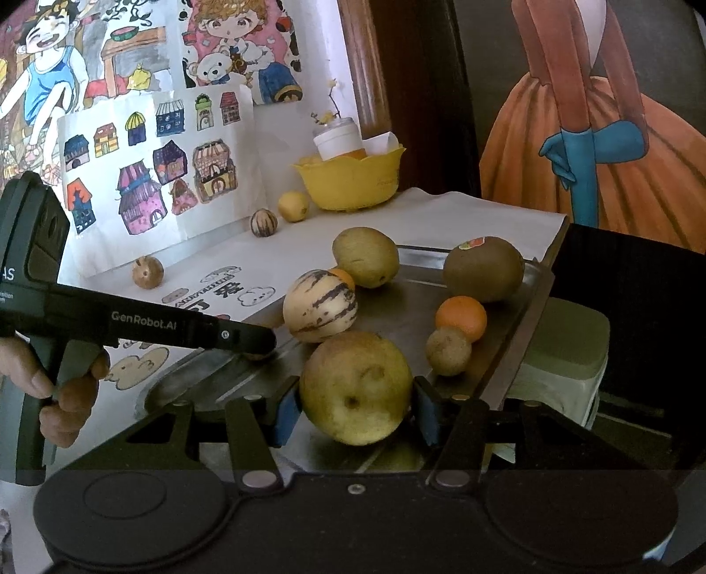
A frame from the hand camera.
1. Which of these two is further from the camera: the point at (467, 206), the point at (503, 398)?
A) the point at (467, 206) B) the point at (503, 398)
A) the point at (467, 206)
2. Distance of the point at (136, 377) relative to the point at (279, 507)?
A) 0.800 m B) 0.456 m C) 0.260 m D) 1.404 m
C) 0.260 m
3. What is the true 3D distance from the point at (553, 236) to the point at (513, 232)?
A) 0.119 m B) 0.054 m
B) 0.054 m
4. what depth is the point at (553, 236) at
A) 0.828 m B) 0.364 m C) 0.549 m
B) 0.364 m
